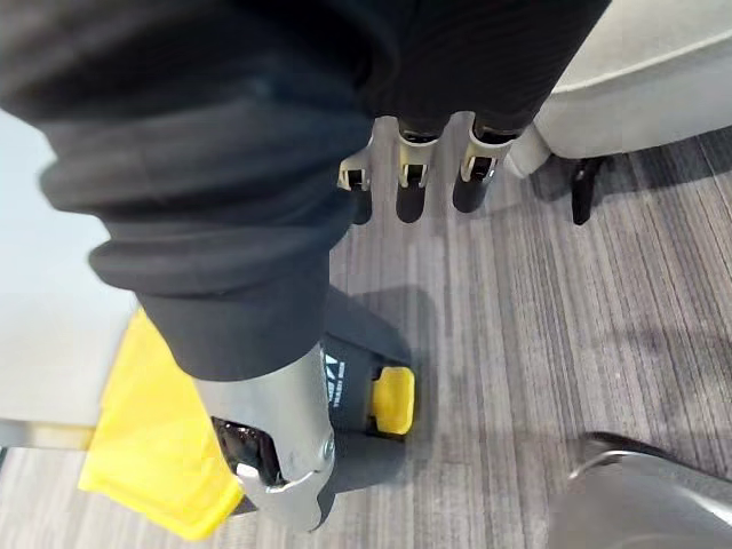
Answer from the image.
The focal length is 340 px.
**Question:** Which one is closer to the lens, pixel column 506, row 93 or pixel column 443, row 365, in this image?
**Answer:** pixel column 506, row 93

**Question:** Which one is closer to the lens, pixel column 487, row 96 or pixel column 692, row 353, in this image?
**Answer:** pixel column 487, row 96

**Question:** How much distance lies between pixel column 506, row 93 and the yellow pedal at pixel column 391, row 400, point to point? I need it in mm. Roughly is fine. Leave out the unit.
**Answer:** 585

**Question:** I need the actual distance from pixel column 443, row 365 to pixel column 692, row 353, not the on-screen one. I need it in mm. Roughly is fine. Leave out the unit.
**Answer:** 359

